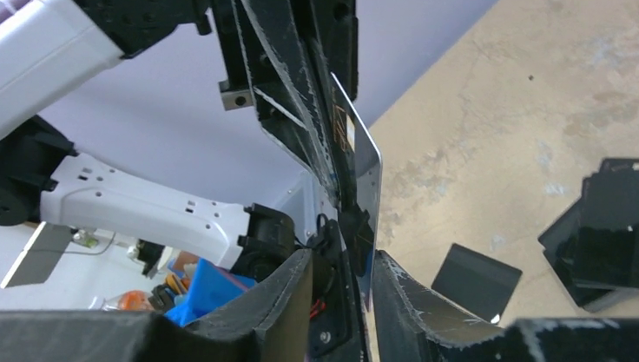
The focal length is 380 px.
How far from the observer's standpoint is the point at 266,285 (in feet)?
0.328

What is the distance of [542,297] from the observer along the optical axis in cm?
28.5

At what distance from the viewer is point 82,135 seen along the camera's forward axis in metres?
0.679

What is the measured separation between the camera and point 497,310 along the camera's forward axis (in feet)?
1.018

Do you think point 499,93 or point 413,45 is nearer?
point 499,93

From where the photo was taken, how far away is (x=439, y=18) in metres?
0.581

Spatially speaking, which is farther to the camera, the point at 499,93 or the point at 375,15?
the point at 375,15

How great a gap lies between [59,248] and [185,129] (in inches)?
30.89

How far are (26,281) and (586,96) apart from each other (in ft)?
4.577

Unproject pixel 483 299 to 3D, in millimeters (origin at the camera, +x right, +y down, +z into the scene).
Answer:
(148, 107, 326)

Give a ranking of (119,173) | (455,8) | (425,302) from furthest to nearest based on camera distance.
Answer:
(455,8)
(119,173)
(425,302)

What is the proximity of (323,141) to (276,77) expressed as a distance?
0.183 feet

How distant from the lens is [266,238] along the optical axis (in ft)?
1.471

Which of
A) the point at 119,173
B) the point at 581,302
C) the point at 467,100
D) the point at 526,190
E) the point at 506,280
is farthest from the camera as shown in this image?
the point at 467,100

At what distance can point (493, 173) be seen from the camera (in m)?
0.385

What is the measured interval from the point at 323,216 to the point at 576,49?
40.1 centimetres

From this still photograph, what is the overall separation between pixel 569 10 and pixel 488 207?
0.807 ft

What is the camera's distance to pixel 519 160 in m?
0.366

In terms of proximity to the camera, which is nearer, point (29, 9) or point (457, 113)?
point (29, 9)

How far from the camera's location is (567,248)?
10.40 inches

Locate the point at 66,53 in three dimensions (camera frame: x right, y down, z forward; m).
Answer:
(-0.173, -0.087, 0.271)

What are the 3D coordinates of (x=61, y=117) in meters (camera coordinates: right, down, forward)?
(-0.430, -0.105, 0.658)

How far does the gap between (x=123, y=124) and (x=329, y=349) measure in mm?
512
